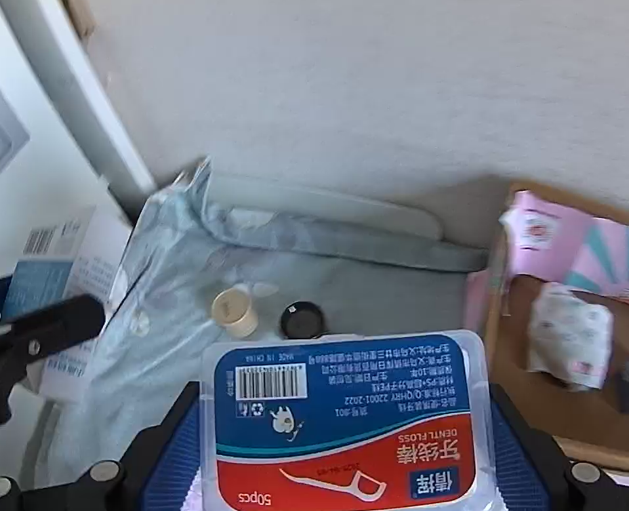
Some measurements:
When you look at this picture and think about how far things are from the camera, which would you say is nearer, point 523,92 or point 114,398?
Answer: point 523,92
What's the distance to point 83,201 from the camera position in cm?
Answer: around 35.4 cm
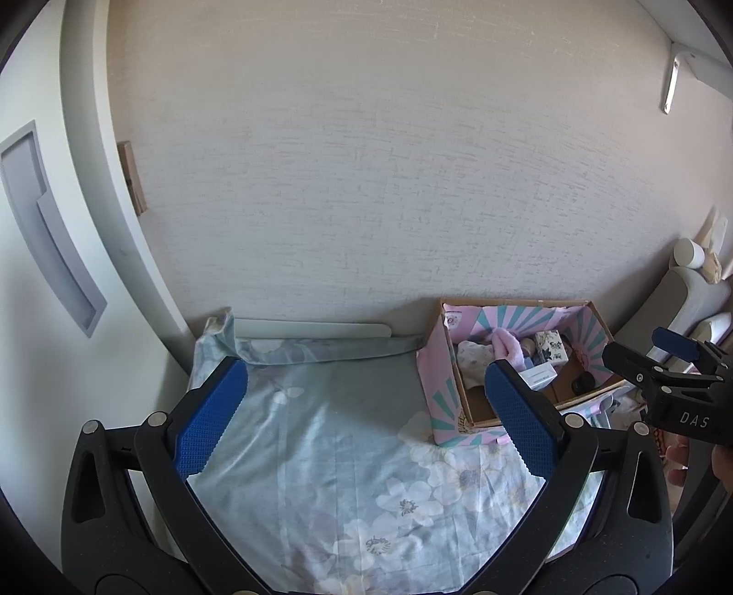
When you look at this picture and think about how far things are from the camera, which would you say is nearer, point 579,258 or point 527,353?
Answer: point 579,258
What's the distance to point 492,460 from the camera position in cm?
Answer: around 30.1 cm
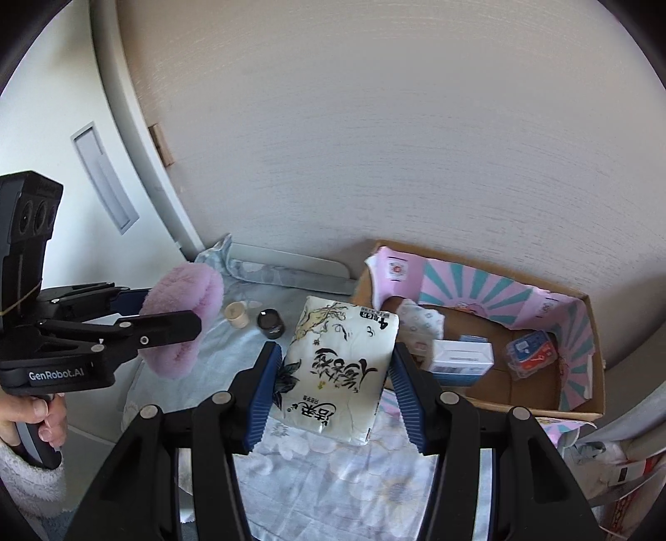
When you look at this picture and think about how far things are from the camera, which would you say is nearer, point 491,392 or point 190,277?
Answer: point 190,277
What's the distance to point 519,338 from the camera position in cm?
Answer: around 26.5 cm
